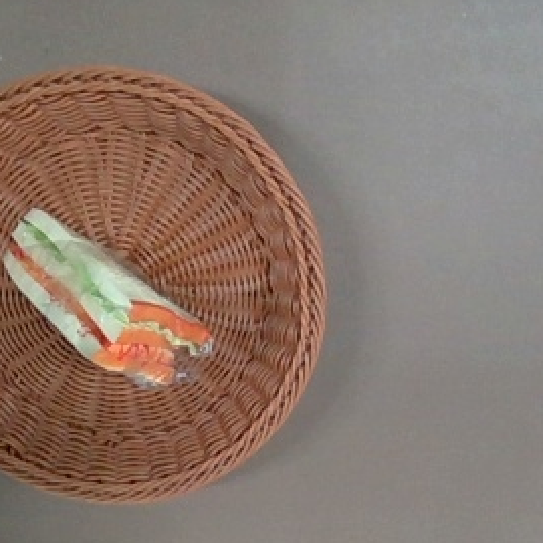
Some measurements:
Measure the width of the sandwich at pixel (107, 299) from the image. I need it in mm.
62
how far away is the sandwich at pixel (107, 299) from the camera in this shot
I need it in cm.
49.5
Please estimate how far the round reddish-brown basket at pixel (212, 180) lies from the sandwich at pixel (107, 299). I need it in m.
0.114
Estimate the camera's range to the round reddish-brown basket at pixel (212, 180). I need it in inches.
21.1
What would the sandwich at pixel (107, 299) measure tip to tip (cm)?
14.4
